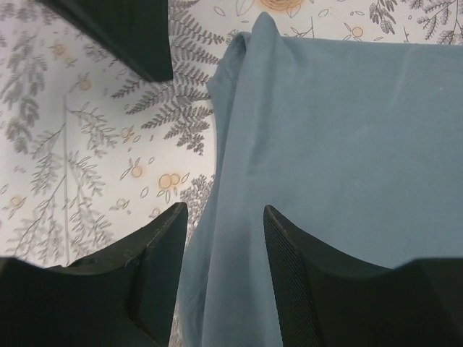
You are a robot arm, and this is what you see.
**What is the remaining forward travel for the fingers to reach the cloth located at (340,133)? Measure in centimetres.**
Approximately 7.5cm.

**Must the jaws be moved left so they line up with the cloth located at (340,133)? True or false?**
False

